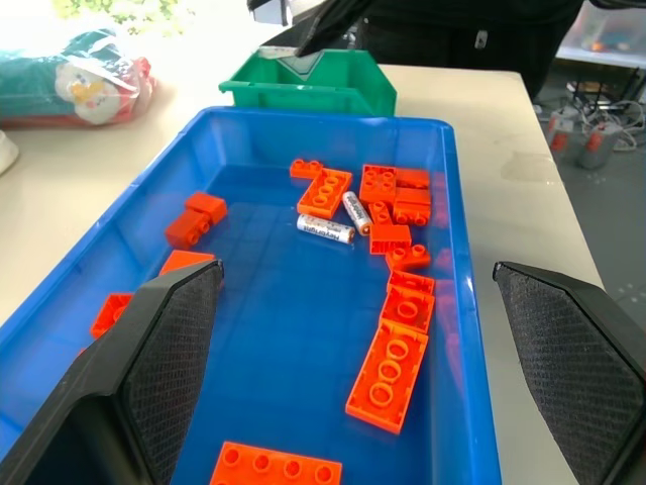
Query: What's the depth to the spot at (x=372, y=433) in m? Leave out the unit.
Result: 0.20
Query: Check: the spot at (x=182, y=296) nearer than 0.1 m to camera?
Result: Yes
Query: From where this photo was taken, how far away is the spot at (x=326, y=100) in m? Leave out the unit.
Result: 0.36
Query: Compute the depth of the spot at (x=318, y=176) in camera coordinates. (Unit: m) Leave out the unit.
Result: 0.35
